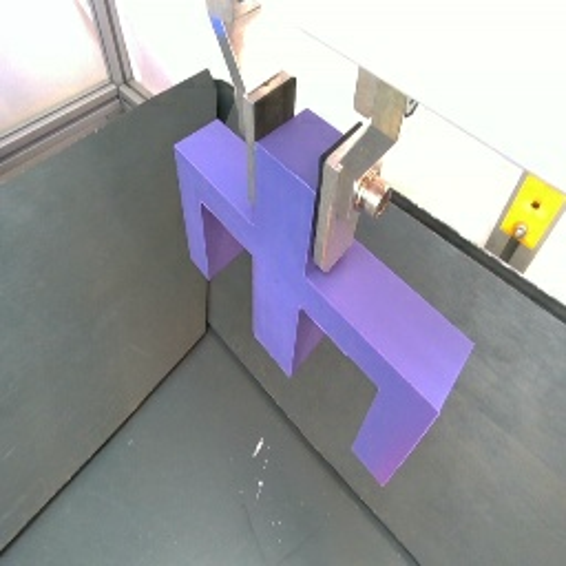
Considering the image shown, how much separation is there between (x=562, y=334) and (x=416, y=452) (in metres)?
0.14

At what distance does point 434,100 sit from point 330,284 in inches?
3.24

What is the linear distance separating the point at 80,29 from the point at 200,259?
2.288ft

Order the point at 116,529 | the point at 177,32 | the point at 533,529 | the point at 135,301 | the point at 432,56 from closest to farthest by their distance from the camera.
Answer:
the point at 432,56
the point at 533,529
the point at 116,529
the point at 135,301
the point at 177,32

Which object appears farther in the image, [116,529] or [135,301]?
[135,301]

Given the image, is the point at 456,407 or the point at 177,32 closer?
the point at 456,407

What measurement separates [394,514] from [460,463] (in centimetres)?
7.0

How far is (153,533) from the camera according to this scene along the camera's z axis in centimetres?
32.4

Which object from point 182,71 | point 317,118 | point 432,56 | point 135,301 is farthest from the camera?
point 182,71

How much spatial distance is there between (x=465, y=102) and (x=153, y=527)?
1.186 feet

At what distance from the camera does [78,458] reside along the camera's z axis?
342mm

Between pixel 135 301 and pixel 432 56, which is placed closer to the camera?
pixel 432 56

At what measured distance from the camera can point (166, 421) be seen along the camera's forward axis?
377mm

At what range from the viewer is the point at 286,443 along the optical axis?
370 mm

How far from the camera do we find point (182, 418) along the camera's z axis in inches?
14.93

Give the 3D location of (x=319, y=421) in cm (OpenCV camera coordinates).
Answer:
(4.5, 10.5, 35.7)

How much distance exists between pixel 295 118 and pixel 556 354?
0.858 feet

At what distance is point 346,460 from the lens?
1.124 feet

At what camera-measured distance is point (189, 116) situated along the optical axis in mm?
414

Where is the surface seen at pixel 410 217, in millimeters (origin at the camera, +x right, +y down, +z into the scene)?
(124, -47, 321)

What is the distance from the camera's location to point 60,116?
0.69 m

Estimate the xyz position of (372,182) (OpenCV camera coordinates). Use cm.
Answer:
(3.2, -2.6, 11.5)

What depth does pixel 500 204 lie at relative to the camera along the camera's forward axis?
367 millimetres
